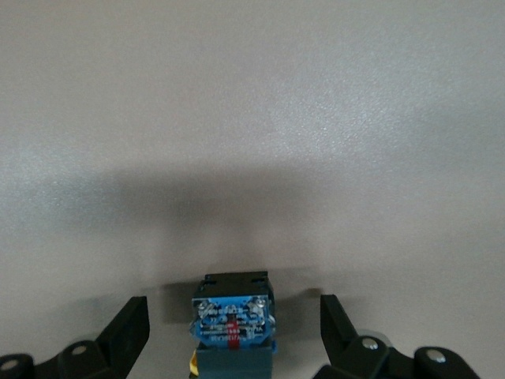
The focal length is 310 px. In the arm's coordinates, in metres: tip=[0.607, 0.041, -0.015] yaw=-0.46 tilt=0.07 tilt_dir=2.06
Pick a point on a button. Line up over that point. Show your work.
Button: pixel (232, 325)
Where the gripper would land: (234, 301)
Error right in the picture ≈ 0.005 m
Error up in the picture ≈ 0.009 m (measured parallel to the ground, though from here the point appears below the landing spot)
Picture right, in the arm's axes = (cos(yaw), sin(yaw)) = (cos(-0.46), sin(-0.46)) = (0.896, -0.444)
Picture up, in the arm's axes = (-sin(yaw), cos(yaw)) = (0.444, 0.896)
Move = error right × picture right + error up × picture up = 0.005 × (0.896, -0.444) + 0.009 × (0.444, 0.896) = (0.008, 0.006) m
New position = tip + move = (0.607, 0.041) + (0.008, 0.006) = (0.615, 0.047) m
Distance to move = √(0.008² + 0.006²) = 0.010 m
Lined up before moving (within 0.02 m)? 0.010 < 0.02, so yes
